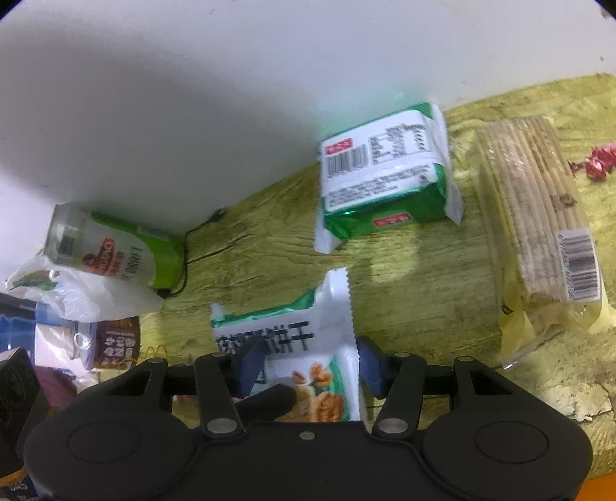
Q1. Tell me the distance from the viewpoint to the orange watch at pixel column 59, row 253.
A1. not visible

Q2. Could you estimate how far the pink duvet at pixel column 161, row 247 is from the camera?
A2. not in frame

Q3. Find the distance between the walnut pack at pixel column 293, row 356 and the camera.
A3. about 138 millimetres

